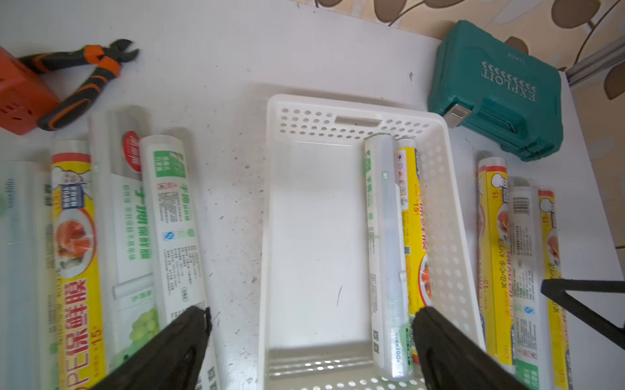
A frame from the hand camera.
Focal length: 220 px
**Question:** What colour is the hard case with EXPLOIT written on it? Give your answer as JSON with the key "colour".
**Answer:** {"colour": "teal"}

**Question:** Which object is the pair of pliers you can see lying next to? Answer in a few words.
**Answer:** The red-orange object

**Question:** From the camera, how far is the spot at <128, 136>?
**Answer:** 26.2 cm

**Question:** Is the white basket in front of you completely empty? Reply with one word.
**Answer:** No

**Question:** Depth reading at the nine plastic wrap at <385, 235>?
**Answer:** 29.7 cm

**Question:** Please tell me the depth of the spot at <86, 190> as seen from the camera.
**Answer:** 24.6 cm

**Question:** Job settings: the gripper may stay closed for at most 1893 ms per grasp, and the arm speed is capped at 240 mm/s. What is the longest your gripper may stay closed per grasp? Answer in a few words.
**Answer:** 1893 ms

